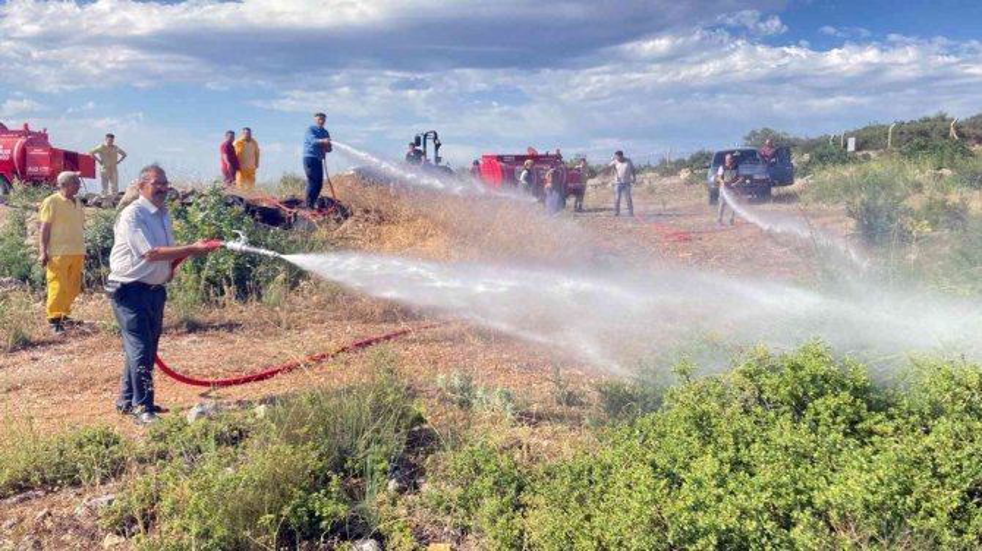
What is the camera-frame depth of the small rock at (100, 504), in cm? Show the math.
Edge pixels: (81, 506), (115, 498)
Physical span across the view ≈ 19.7 cm
Span in pixels = √((115 − 81)² + (506 − 498)²) = 35 px
Focal length ≈ 820 px
Distance = focal length × physical span / span in pixels = 820 × 19.7 / 35 = 461.5 cm
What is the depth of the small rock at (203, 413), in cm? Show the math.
Edge pixels: (186, 416), (216, 406)
Physical span across the view ≈ 21.5 cm
Span in pixels = √((216 − 186)² + (416 − 406)²) = 32 px
Distance = focal length × physical span / span in pixels = 820 × 21.5 / 32 = 550.9 cm
